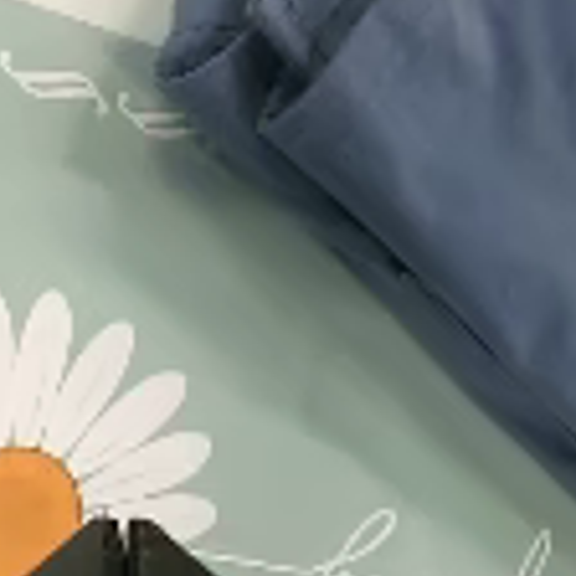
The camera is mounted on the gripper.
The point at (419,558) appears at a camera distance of 379 mm.
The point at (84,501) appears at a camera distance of 321 mm.
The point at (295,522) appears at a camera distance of 356 mm.
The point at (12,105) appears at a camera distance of 316 mm.
